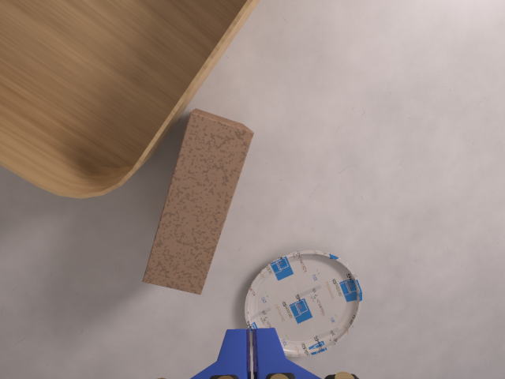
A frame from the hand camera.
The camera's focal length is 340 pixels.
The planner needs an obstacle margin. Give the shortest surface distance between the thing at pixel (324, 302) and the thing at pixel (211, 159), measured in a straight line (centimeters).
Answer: Around 6 centimetres.
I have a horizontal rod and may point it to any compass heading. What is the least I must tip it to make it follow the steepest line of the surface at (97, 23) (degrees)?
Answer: Around 0°.
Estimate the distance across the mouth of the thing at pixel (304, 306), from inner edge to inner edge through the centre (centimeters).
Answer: Around 13 centimetres.
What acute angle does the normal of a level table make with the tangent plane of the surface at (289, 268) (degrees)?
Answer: Around 89°.
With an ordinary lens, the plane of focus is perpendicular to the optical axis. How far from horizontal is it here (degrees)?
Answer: Around 16°.
